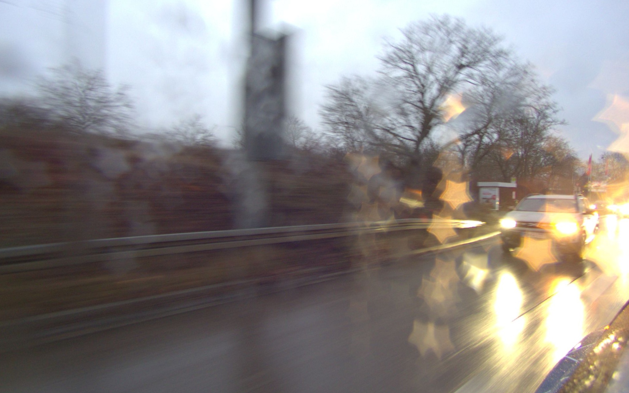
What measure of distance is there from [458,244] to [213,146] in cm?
1134

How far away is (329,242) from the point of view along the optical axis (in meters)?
7.23

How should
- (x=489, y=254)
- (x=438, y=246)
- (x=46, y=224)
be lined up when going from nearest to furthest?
(x=46, y=224), (x=489, y=254), (x=438, y=246)

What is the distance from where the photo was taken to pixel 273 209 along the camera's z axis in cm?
828

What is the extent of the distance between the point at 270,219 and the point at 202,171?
3274 millimetres

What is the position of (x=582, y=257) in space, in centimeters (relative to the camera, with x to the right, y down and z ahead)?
(647, 141, 802)

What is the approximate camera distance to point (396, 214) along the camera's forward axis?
33.7 feet

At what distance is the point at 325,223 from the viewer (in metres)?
7.08

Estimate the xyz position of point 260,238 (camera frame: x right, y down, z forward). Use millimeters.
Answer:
(-1001, 753, 6112)

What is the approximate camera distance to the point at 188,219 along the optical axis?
702 centimetres

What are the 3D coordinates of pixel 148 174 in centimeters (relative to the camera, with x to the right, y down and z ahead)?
(-406, -52, 799)

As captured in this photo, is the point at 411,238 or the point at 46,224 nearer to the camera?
the point at 46,224

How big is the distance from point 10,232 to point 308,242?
16.5ft

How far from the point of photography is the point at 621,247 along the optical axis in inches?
400

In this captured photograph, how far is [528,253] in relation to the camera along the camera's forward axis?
8.25m

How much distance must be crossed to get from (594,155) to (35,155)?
8929 cm

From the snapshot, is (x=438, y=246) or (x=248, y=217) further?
(x=438, y=246)

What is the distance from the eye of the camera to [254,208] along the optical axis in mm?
7446

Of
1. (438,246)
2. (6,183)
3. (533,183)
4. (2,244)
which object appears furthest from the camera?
(533,183)

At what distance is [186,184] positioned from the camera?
8.33 metres

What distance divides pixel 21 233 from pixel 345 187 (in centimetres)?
808

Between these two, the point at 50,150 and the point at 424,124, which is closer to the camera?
the point at 50,150

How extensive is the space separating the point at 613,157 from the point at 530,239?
3251 inches
